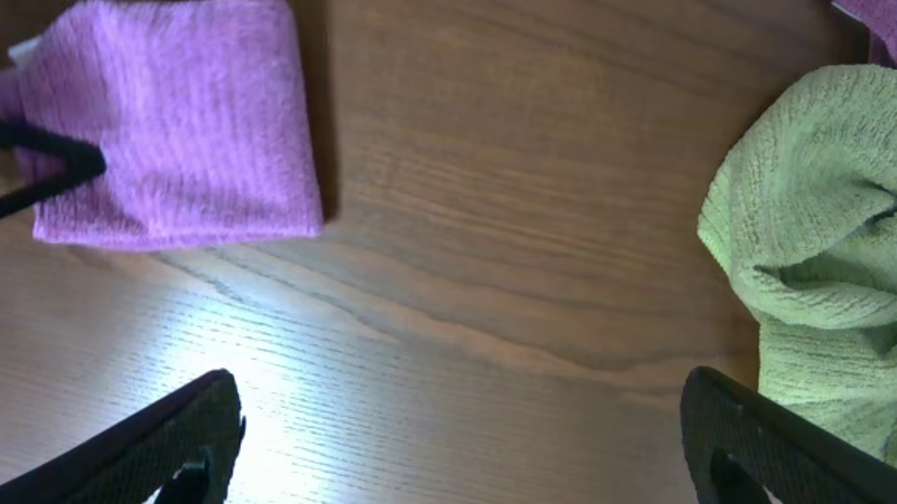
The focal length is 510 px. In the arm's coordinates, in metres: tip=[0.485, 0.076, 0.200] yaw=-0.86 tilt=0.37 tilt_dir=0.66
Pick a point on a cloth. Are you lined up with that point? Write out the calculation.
Cloth: at (159, 79)
Where the gripper would land: (448, 261)
Offset right in the picture ≈ -0.154 m
Offset up in the picture ≈ 0.101 m
Picture right, in the arm's axes = (cos(yaw), sin(yaw)) = (cos(-0.86), sin(-0.86)) = (0.652, -0.758)
Picture up, in the arm's axes = (-sin(yaw), cos(yaw)) = (0.758, 0.652)
Move = offset right × picture right + offset up × picture up = -0.154 × (0.652, -0.758) + 0.101 × (0.758, 0.652) = (-0.024, 0.183) m
Goal = tip + move = (0.485, 0.076) + (-0.024, 0.183) = (0.461, 0.259) m
Length of the move = √((-0.024)² + 0.183²) = 0.185 m
Lined up (within 0.02 m)? 0.185 ≥ 0.02, so no
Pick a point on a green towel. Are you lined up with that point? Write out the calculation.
Green towel: at (827, 216)
Where the gripper would land: (448, 261)
Offset right in the picture ≈ 0.205 m
Offset up in the picture ≈ 0.029 m
Picture right, in the arm's axes = (cos(yaw), sin(yaw)) = (cos(-0.86), sin(-0.86)) = (0.652, -0.758)
Picture up, in the arm's axes = (-sin(yaw), cos(yaw)) = (0.758, 0.652)
Move = offset right × picture right + offset up × picture up = 0.205 × (0.652, -0.758) + 0.029 × (0.758, 0.652) = (0.156, -0.136) m
Goal = tip + move = (0.485, 0.076) + (0.156, -0.136) = (0.641, -0.060) m
Length of the move = √(0.156² + (-0.136)²) = 0.207 m
Lined up (within 0.02 m)? 0.207 ≥ 0.02, so no
